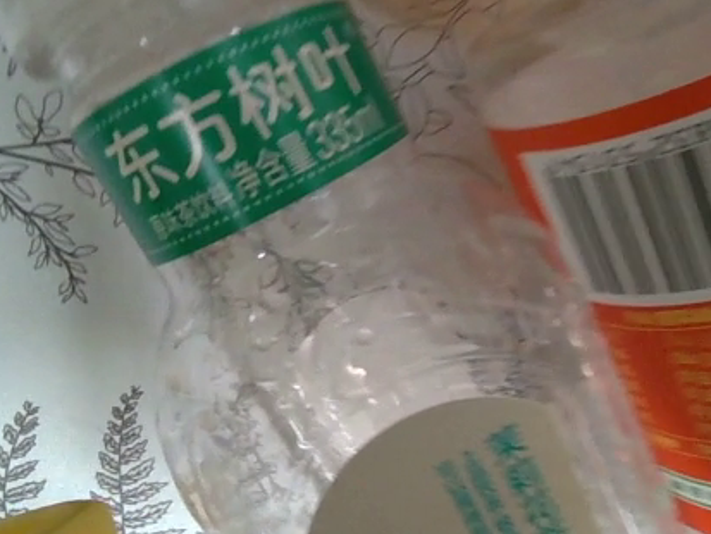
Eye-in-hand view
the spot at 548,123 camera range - 3.2 in
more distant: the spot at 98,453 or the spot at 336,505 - The spot at 98,453
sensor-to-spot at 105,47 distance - 3.1 in
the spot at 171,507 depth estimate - 5.2 in
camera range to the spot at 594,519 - 3.1 in
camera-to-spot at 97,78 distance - 3.1 in
